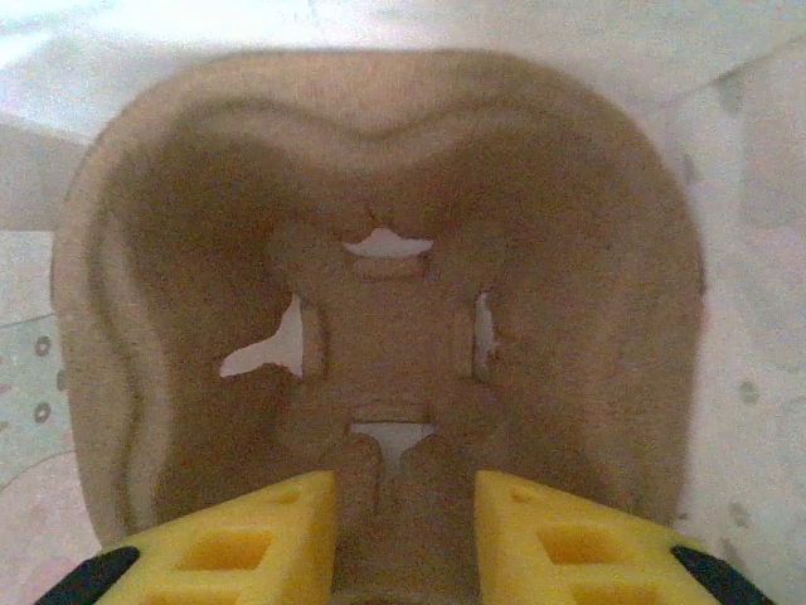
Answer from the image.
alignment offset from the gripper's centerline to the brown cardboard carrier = Left: 4.2 cm / up: 4.6 cm
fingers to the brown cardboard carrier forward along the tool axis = 2.4 cm
